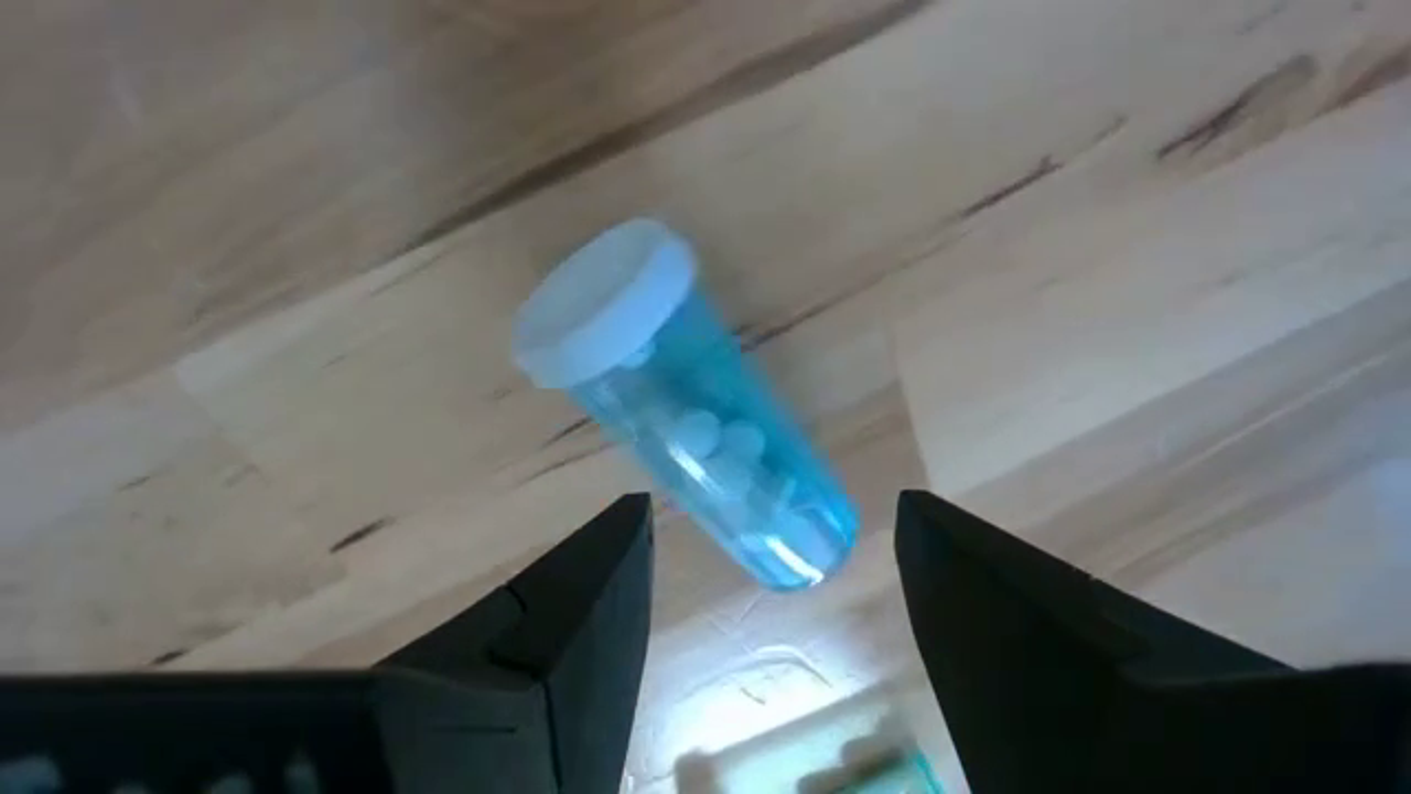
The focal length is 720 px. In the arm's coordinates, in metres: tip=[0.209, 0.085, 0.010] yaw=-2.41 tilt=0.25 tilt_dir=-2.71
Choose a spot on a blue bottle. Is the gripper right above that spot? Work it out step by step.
Blue bottle: at (688, 409)
Spot straight below the gripper: (777, 496)
Error right in the image ≈ -0.014 m
Error up in the image ≈ 0.016 m
Image right, in the arm's axes = (cos(yaw), sin(yaw)) = (cos(-2.41), sin(-2.41)) = (-0.744, -0.668)
Image up, in the arm's axes = (-sin(yaw), cos(yaw)) = (0.668, -0.744)
Move = error right · image right + error up · image up = -0.014 · (-0.744, -0.668) + 0.016 · (0.668, -0.744) = (0.021, -0.003) m
Goal = tip + move = (0.209, 0.085) + (0.021, -0.003) = (0.230, 0.082) m
Length of the move = √(0.021² + (-0.003)²) = 0.021 m
Lined up (within 0.02 m)? 0.021 ≥ 0.02, so no
